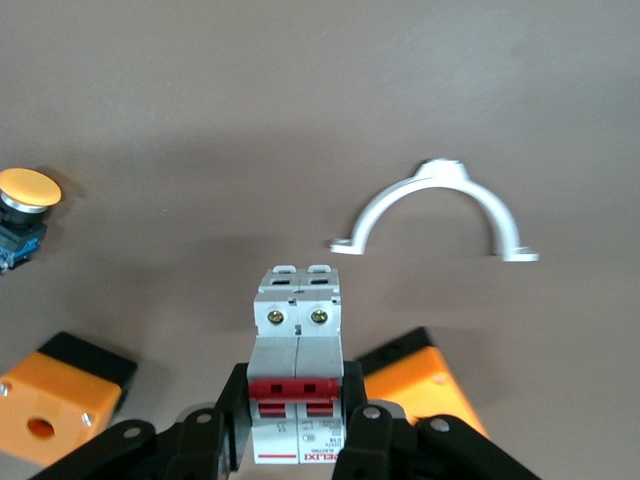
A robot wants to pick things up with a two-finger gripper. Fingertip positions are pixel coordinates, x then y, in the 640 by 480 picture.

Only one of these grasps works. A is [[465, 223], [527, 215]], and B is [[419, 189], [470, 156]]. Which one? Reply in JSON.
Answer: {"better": "A", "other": "finger_hits_object"}

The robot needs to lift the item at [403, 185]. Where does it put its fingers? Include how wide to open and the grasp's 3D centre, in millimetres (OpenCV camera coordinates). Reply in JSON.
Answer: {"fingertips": [[440, 201], [449, 143]], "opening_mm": 43, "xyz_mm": [91, -51, 286]}

